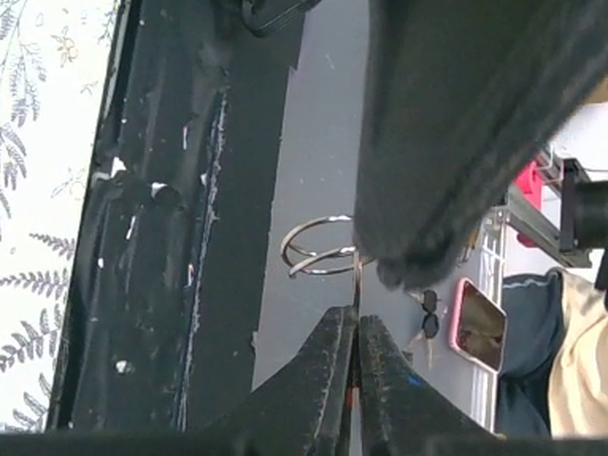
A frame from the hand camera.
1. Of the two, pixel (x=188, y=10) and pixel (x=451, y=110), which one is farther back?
pixel (x=188, y=10)
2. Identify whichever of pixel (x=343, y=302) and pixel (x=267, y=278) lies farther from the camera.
pixel (x=343, y=302)
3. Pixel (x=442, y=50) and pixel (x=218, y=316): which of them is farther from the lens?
pixel (x=218, y=316)
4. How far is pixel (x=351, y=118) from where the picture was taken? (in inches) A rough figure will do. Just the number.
19
